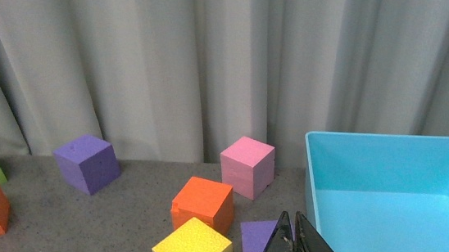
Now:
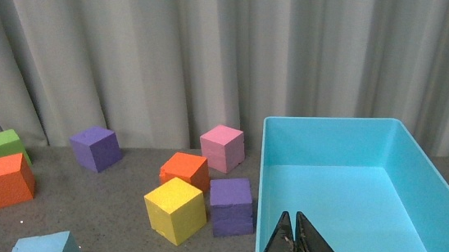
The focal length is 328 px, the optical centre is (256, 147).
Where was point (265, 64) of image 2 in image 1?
[302, 61]
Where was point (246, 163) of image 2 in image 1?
[276, 185]
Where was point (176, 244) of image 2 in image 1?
out of view
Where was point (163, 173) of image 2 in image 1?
[176, 209]
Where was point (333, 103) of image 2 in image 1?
[382, 111]
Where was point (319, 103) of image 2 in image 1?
[364, 110]
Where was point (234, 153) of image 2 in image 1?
[263, 174]
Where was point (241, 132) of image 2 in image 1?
[272, 149]
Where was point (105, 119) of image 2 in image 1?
[99, 124]
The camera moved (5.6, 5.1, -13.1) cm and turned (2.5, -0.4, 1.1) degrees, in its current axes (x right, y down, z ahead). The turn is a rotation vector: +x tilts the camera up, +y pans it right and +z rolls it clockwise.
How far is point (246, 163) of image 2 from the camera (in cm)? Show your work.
Same point in image 1: (276, 185)
Lens distortion: small
With the camera's turn undone = (276, 185) rotated by (-2.5, 0.4, -1.1) degrees = (279, 199)
Shift in y = 199 - 163 = 36 px
Pixels from centre = 199 - 147 = 52 px
Depth = (focal length · move down - pixels from centre · move ahead) / shift = (328 · 5.1 - 52 · (-13.1)) / 36 = (1672.8 - (-681.2)) / 36 = 2354 / 36 = 65.4 cm
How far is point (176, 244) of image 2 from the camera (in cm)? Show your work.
Same point in image 1: out of view, so can't triangulate
Estimated depth ≈ 45.7 cm
